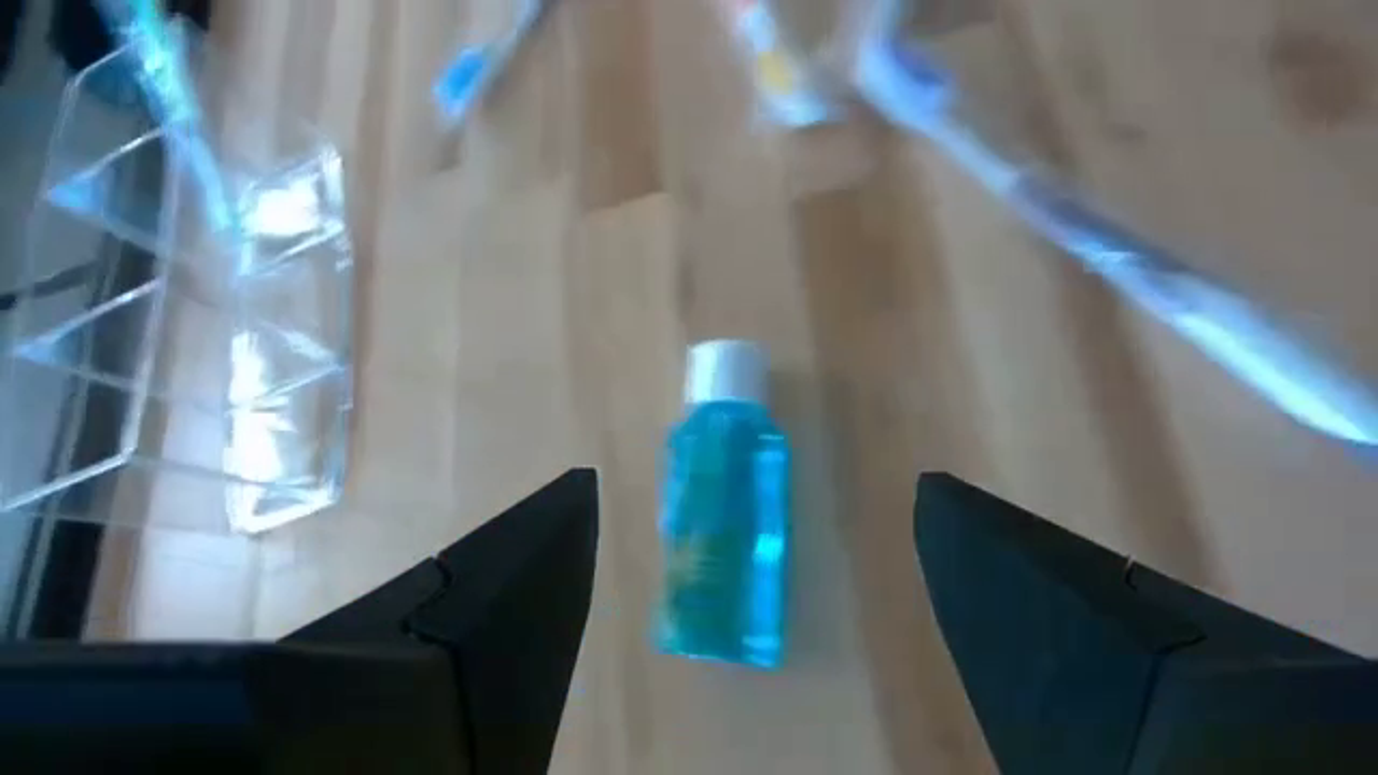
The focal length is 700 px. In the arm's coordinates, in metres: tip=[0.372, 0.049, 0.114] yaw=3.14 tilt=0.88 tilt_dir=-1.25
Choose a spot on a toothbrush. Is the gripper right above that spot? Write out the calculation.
Toothbrush: pixel (1323, 397)
Where the gripper would land: (859, 614)
Gap right in the picture ≈ 0.116 m
Gap up in the picture ≈ 0.041 m
Picture right, in the arm's axes = (cos(yaw), sin(yaw)) = (cos(3.14), sin(3.14)) = (-1.000, 0.002)
Picture up, in the arm's axes = (-sin(yaw), cos(yaw)) = (-0.002, -1.000)
Move = gap right · picture right + gap up · picture up = 0.116 · (-1.000, 0.002) + 0.041 · (-0.002, -1.000) = (-0.116, -0.041) m
Target = tip + move = (0.372, 0.049) + (-0.116, -0.041) = (0.256, 0.008) m
Length of the move = √((-0.116)² + (-0.041)²) = 0.123 m
Lined up (within 0.02 m)? 0.123 ≥ 0.02, so no
